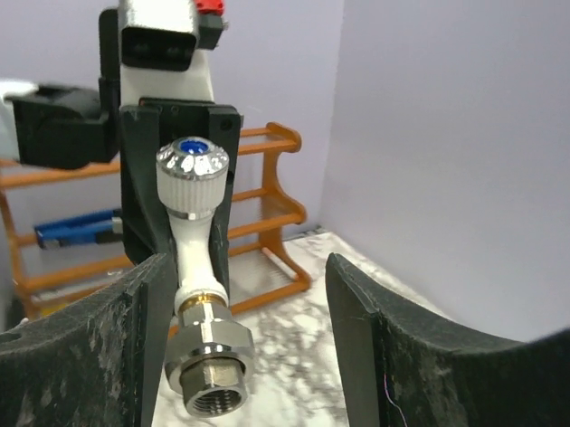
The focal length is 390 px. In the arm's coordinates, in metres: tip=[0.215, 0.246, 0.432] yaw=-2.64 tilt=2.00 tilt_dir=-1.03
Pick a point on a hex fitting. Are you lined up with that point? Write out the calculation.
Hex fitting: at (211, 347)
Where the gripper would land if it went straight down: (243, 343)
Error right in the image ≈ -0.013 m
Error up in the image ≈ -0.007 m
Image right, in the arm's axes = (cos(yaw), sin(yaw)) = (cos(-2.64), sin(-2.64)) = (-0.877, -0.481)
Image up, in the arm's axes = (-sin(yaw), cos(yaw)) = (0.481, -0.877)
Move = error right × image right + error up × image up = -0.013 × (-0.877, -0.481) + (-0.007) × (0.481, -0.877) = (0.008, 0.012) m
Goal = tip + move = (0.215, 0.246) + (0.008, 0.012) = (0.223, 0.258) m
Distance to move = √(0.008² + 0.012²) = 0.014 m
Lined up (within 0.02 m)? 0.014 < 0.02, so yes
